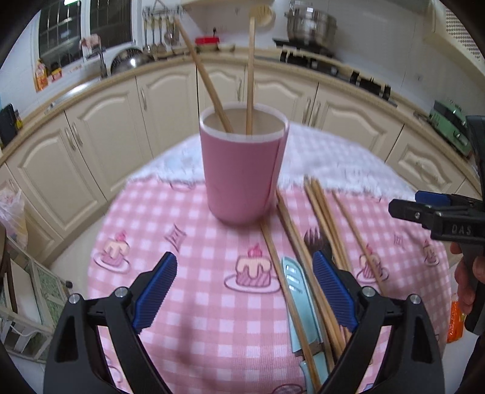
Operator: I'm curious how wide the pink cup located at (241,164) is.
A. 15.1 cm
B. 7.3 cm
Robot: B
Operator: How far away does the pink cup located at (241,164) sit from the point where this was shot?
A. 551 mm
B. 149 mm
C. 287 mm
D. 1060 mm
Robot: B
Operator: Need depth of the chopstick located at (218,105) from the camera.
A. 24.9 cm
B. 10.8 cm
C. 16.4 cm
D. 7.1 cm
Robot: C
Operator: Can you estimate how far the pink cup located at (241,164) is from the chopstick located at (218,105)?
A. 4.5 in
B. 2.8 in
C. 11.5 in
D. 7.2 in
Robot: B
